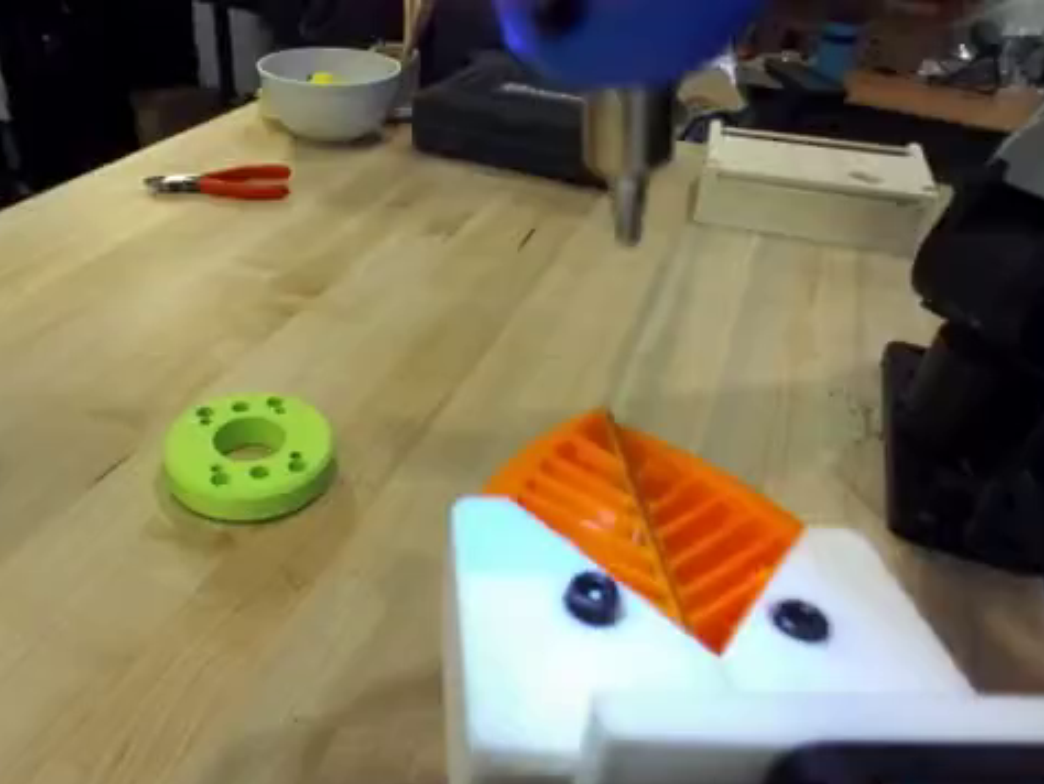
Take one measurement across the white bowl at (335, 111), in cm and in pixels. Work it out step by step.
True size ≈ 13.5 cm
Edges: (263, 95), (393, 95)
Size in pixels = 393 − 263 = 130 px
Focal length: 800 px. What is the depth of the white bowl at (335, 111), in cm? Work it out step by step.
Distance from the camera = focal length × true size ÷ size in pixels = 800 × 13.5 ÷ 130 = 83.1 cm
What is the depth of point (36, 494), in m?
0.41
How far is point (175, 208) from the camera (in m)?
0.71
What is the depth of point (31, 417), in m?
0.46
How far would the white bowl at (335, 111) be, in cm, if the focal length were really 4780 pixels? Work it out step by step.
Distance from the camera = focal length × true size ÷ size in pixels = 4780 × 13.5 ÷ 130 = 496.4 cm
